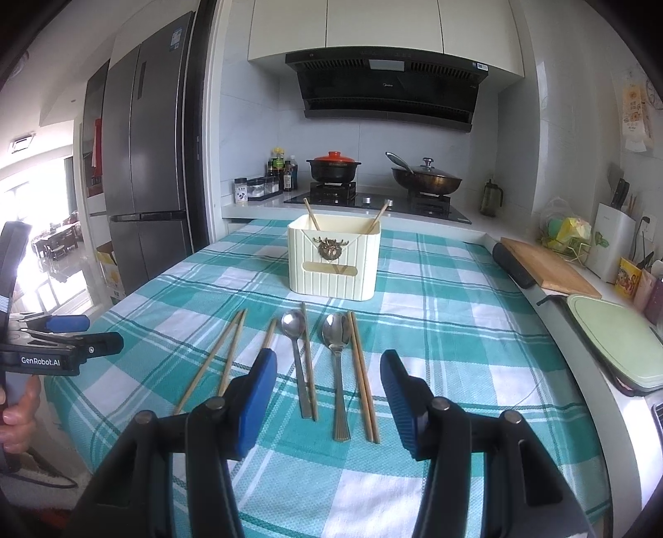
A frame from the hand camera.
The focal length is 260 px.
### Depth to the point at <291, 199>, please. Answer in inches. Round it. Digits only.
42

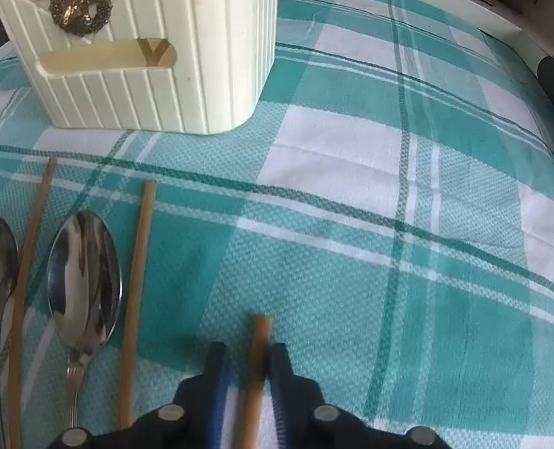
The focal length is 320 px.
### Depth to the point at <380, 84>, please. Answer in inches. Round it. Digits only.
9

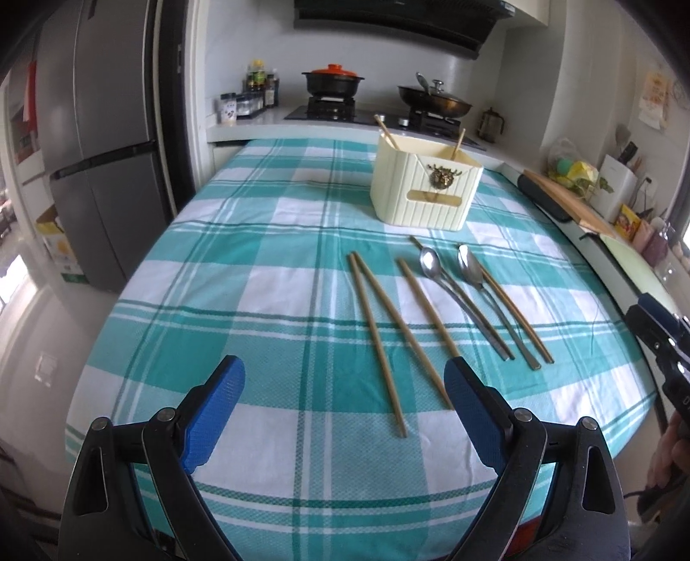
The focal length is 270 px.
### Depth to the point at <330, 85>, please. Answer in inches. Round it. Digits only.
32

